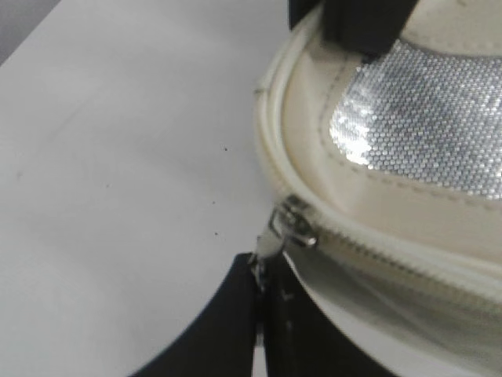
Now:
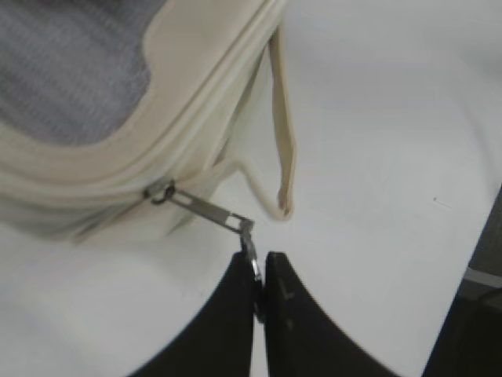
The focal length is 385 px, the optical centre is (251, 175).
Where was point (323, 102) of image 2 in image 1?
out of view
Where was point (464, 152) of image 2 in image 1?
out of view
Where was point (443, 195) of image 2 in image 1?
out of view
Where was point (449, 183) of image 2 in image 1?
out of view
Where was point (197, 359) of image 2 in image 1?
on the gripper
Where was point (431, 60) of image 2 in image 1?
out of view
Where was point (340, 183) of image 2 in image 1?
out of view
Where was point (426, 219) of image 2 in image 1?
out of view
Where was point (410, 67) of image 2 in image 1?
out of view
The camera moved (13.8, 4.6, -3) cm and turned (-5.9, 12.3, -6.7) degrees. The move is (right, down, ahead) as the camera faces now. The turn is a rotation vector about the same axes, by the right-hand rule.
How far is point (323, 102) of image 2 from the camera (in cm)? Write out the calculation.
Same point in image 1: out of view, so can't triangulate
Depth by eye ≈ 26.3 cm
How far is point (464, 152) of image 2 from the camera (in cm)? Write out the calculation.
Same point in image 1: out of view, so can't triangulate
Depth by eye ≈ 26.1 cm
